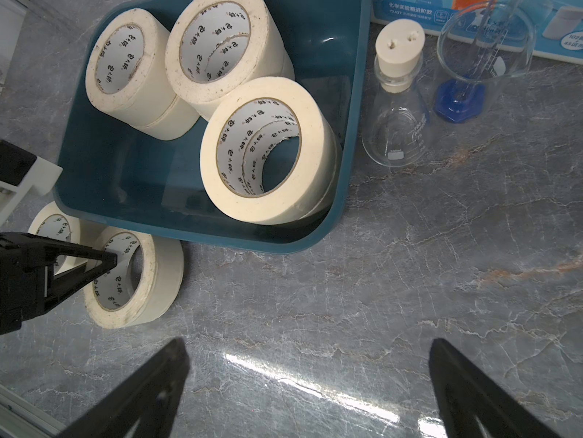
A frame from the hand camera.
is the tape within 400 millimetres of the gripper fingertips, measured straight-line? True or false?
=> true
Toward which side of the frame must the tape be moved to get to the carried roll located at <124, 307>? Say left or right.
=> left
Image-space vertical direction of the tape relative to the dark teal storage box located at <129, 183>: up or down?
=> up
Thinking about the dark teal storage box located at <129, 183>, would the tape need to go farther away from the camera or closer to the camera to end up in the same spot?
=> farther
